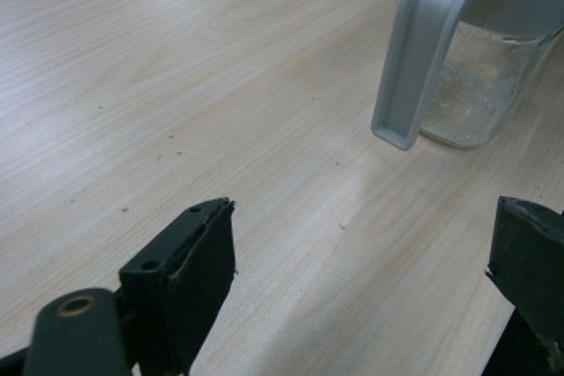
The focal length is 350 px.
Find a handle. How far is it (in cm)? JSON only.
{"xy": [427, 17], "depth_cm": 12.6}
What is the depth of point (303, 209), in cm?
17.0
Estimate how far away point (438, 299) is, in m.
0.148
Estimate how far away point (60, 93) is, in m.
0.208
